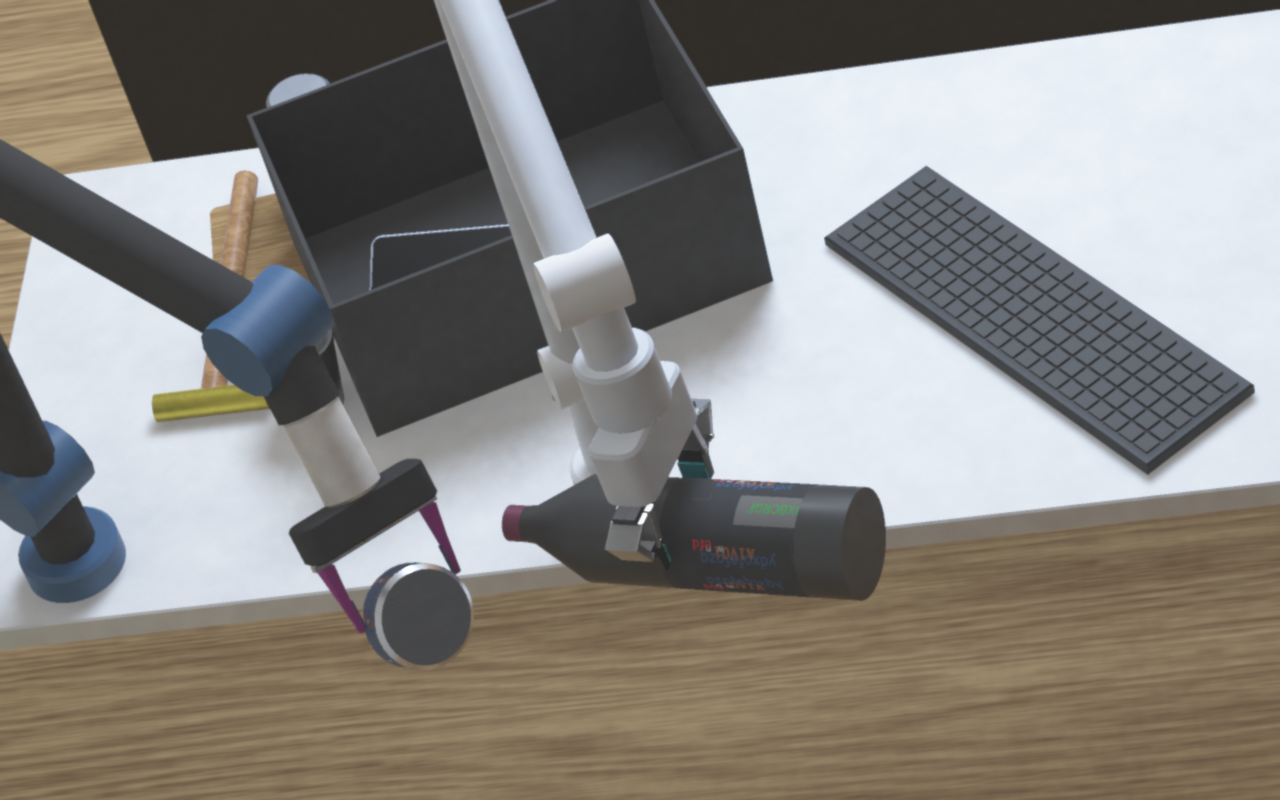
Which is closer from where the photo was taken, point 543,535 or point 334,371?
point 543,535

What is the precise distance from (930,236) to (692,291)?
0.750 feet

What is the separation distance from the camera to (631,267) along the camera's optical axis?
119.63 inches

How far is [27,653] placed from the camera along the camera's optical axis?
4016 millimetres

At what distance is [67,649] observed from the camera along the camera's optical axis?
4008 mm

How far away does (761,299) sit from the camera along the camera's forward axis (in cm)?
309.8

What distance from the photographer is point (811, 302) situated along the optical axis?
3083 millimetres

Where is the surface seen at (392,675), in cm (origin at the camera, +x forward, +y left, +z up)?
(388.1, 29.0, -32.3)

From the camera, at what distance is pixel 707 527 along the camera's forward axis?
2.558 meters

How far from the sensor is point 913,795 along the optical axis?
11.873 feet

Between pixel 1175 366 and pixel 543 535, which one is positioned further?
pixel 1175 366

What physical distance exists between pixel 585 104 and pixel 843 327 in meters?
0.404

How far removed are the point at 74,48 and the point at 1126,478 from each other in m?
2.397

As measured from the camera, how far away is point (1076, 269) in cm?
302.7

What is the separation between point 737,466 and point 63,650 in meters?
1.334

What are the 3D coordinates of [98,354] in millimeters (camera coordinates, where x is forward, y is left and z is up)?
(3221, 527, 44)

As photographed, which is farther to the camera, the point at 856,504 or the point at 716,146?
the point at 716,146

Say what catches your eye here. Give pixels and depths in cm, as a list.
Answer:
- bottle (723,537): 255.1 cm
- can (418,615): 262.5 cm
